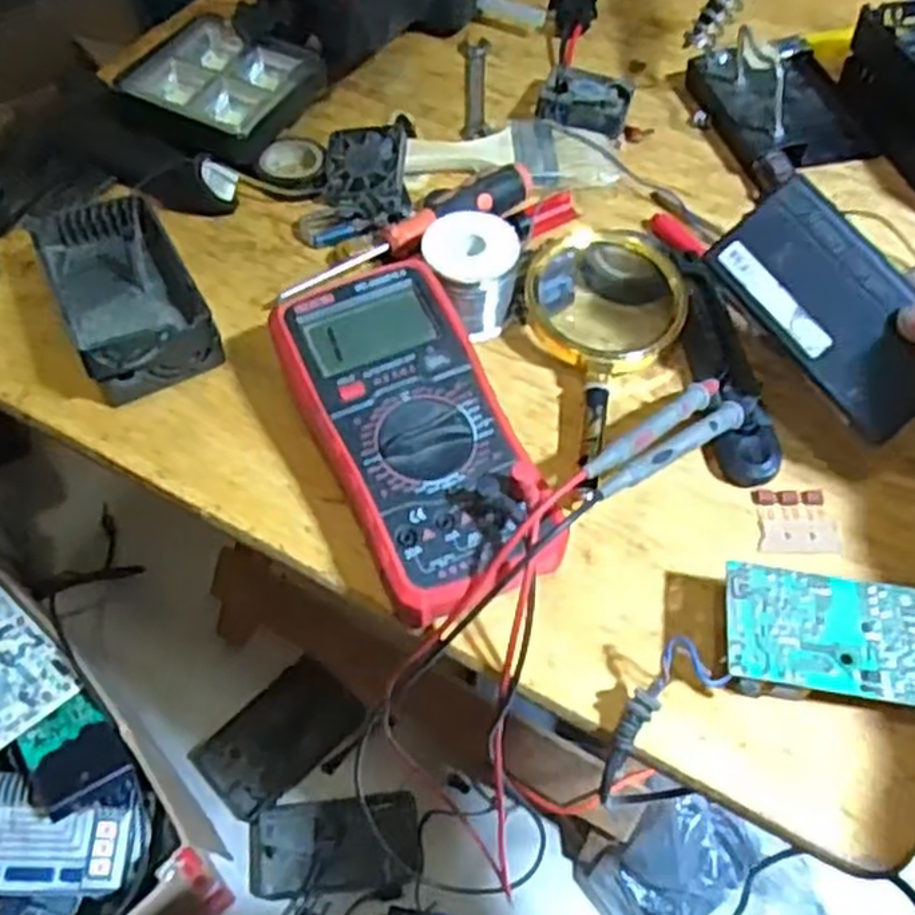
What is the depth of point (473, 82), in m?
0.654
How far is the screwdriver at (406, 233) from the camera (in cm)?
54.3
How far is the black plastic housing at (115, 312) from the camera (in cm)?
51.4
